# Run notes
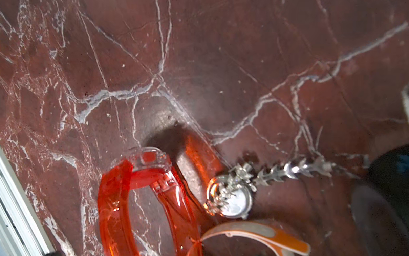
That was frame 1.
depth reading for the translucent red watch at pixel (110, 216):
0.104 metres.
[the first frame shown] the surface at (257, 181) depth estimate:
0.141 metres.
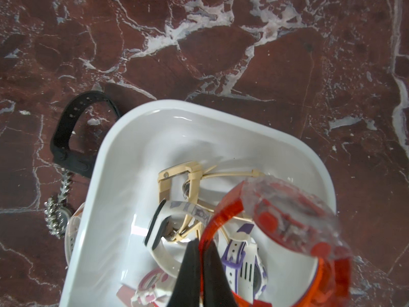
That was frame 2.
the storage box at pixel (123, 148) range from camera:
0.122 metres.
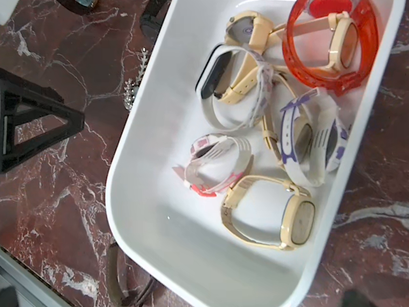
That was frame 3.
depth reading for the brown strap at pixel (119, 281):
0.329 metres.
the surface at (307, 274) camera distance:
0.195 metres.
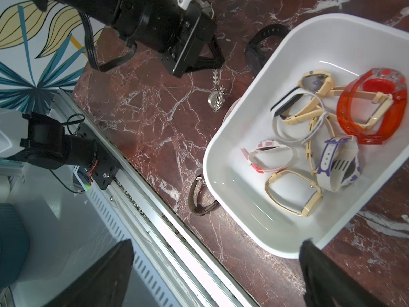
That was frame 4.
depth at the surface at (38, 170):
0.568 metres.
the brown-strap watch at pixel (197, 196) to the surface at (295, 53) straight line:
0.251 metres.
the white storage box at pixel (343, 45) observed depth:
0.200 metres.
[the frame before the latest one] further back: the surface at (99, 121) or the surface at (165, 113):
The surface at (99, 121).
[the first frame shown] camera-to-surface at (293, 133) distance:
0.131 metres.
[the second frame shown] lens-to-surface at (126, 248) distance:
0.177 metres.
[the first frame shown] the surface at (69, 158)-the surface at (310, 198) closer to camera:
The surface at (310, 198).
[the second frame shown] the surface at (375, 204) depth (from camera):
0.186 metres.
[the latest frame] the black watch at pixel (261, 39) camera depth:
0.283 metres.
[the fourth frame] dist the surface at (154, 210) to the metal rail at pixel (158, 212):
0.009 metres.
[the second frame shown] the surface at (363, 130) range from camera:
0.183 metres.
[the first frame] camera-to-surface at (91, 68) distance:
0.152 metres.
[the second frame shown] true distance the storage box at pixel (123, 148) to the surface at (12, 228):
0.177 metres.
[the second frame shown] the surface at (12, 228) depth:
0.179 metres.
